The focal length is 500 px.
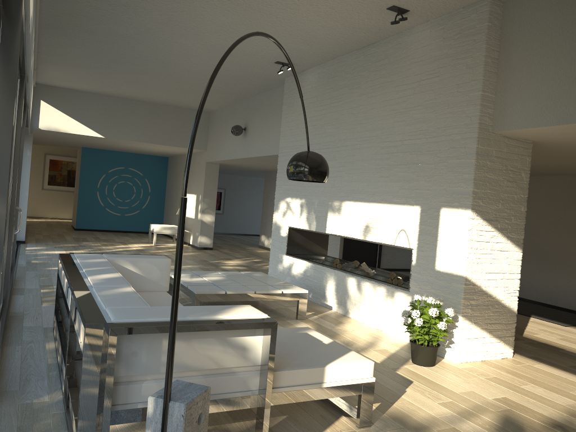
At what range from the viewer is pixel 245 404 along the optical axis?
96.1 inches

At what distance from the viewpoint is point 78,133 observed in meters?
9.83

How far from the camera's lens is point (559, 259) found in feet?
23.8

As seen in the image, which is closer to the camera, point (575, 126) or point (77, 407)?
point (77, 407)

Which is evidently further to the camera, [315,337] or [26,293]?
[26,293]

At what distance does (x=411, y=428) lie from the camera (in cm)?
283

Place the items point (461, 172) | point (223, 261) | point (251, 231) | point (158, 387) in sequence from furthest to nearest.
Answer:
point (251, 231) > point (223, 261) > point (461, 172) > point (158, 387)

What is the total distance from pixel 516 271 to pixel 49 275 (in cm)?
556

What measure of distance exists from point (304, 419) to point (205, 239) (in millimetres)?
8557

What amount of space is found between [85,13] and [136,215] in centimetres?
894

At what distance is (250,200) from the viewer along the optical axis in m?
16.5

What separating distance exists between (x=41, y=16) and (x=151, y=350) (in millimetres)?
4850

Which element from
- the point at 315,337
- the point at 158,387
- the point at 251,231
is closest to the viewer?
the point at 158,387

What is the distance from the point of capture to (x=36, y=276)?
6.36 m

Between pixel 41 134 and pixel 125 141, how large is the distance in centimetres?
184

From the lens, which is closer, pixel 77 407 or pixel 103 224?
pixel 77 407

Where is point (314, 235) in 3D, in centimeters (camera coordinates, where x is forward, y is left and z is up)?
(721, -38, -38)

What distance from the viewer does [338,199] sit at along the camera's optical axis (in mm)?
5922

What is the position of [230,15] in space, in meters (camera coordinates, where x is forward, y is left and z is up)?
(5.04, 0.58, 1.96)

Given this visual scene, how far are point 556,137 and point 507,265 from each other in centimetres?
115

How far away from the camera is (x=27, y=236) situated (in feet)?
35.3

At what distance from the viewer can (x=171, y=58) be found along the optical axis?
684 centimetres

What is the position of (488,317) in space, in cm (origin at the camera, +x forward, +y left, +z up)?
(431, -173, -93)
